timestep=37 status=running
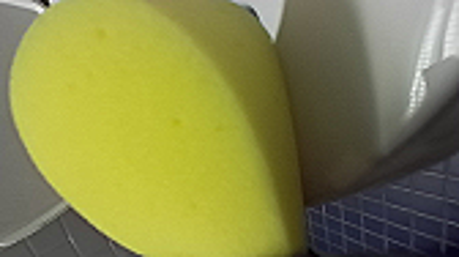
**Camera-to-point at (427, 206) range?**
That's 454 millimetres.

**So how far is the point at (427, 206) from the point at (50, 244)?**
About 851 millimetres.

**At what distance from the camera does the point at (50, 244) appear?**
Close to 596 millimetres.

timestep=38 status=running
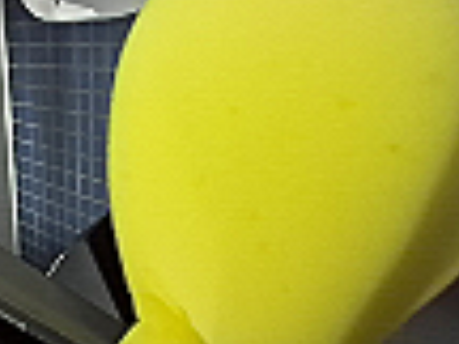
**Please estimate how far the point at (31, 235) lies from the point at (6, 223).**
Around 91 millimetres.

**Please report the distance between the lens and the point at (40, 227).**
That's 971 millimetres.

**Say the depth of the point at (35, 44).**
About 855 millimetres.

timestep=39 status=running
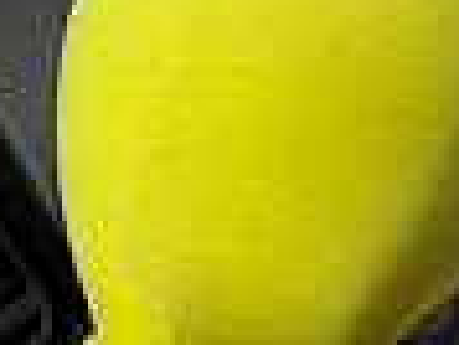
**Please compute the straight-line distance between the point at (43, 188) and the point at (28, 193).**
My estimate is 15 millimetres.

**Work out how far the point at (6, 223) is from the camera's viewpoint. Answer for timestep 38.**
I'd say 926 millimetres.

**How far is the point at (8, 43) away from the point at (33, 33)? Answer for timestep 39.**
Estimated: 26 millimetres.

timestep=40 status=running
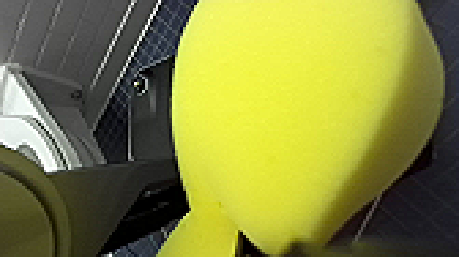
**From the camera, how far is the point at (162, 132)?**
Depth: 614 millimetres.

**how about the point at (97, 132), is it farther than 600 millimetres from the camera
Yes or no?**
yes

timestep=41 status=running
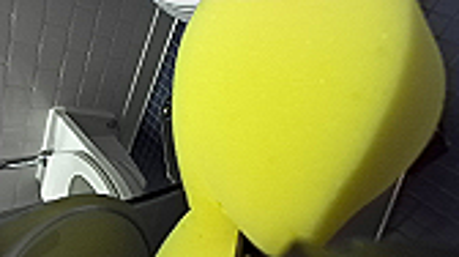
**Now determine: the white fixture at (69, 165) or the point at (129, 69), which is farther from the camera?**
My answer is the point at (129, 69).

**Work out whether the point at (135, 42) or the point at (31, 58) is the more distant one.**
The point at (135, 42), by depth.

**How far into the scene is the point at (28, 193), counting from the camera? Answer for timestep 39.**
It's 385 millimetres away.

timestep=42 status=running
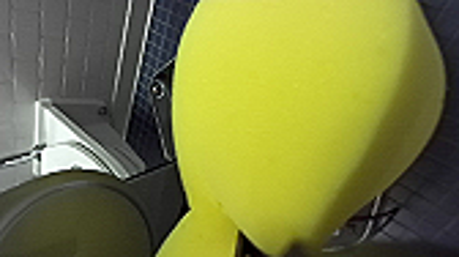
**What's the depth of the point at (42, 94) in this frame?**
Looks like 895 millimetres.

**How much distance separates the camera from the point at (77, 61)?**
Roughly 936 millimetres.

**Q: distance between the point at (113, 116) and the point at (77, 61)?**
About 302 millimetres apart.

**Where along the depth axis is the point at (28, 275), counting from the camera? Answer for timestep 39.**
Roughly 359 millimetres.

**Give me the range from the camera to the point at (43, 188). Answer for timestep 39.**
Close to 394 millimetres.

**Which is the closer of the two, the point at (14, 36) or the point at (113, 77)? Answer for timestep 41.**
The point at (14, 36), by the look of it.

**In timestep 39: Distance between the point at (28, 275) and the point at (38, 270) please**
Roughly 11 millimetres in a straight line.

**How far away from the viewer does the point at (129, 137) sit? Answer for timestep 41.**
Maybe 1233 millimetres.

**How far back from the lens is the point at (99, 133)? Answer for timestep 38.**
Its depth is about 799 millimetres.

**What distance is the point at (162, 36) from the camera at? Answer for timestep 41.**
The camera is 1072 millimetres from the point at (162, 36).

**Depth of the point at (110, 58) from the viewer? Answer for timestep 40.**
Depth: 1012 millimetres.

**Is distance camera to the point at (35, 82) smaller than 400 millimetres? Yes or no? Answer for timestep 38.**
no

